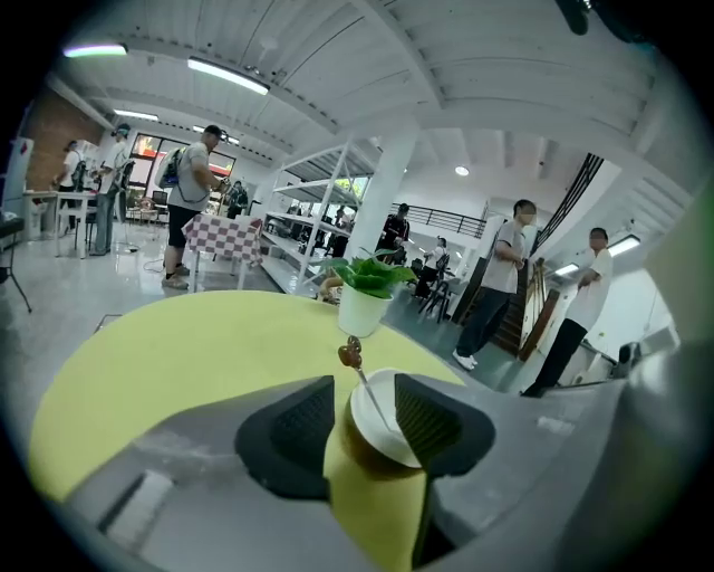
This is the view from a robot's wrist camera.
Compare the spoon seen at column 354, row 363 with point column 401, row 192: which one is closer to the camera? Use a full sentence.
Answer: Weighing the spoon seen at column 354, row 363 against point column 401, row 192 for camera distance, the nearer is the spoon seen at column 354, row 363.
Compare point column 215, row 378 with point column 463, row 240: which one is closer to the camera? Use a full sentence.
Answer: Weighing point column 215, row 378 against point column 463, row 240 for camera distance, the nearer is point column 215, row 378.
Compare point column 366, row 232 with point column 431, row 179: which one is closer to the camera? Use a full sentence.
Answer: Weighing point column 366, row 232 against point column 431, row 179 for camera distance, the nearer is point column 366, row 232.
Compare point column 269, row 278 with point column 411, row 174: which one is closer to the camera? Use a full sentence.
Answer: Weighing point column 269, row 278 against point column 411, row 174 for camera distance, the nearer is point column 269, row 278.
